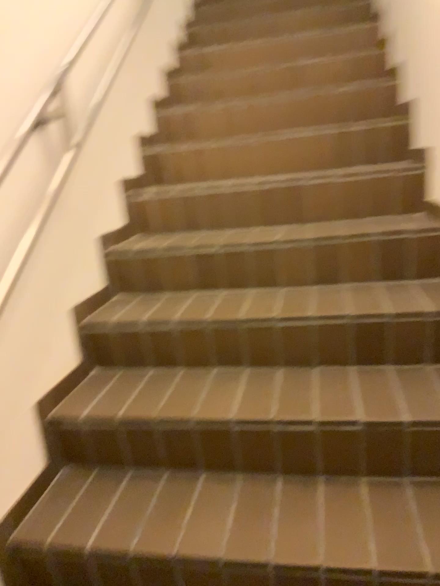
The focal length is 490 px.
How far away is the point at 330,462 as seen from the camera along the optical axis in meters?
1.26

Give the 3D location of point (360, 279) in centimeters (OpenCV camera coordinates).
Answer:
(48, -2, 168)

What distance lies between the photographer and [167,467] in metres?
1.36

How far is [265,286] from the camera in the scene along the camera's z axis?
68.5 inches

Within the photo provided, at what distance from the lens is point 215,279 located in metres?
1.77

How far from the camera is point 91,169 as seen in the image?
67.8 inches

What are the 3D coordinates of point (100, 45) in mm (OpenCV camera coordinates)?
(-434, -886, 1812)

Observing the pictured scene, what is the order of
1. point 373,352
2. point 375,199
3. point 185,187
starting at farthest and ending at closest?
point 185,187 > point 375,199 > point 373,352

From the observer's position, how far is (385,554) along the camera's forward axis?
3.36 ft

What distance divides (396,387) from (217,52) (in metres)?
2.31

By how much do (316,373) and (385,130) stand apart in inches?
45.7

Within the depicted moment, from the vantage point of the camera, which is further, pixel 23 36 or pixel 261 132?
pixel 261 132

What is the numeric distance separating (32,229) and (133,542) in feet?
2.68

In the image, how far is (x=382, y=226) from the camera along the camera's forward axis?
1.70 meters

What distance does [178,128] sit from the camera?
8.25ft

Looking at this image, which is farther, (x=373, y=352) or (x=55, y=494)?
(x=373, y=352)

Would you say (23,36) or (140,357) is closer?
(23,36)

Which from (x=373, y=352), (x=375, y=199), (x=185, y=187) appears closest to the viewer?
(x=373, y=352)

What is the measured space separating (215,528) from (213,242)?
96cm

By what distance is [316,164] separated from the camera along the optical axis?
2.06 metres

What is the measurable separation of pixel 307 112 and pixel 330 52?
63cm

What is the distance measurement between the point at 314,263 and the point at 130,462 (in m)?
0.87

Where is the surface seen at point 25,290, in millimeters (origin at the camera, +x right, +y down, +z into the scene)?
(-510, 11, 1298)
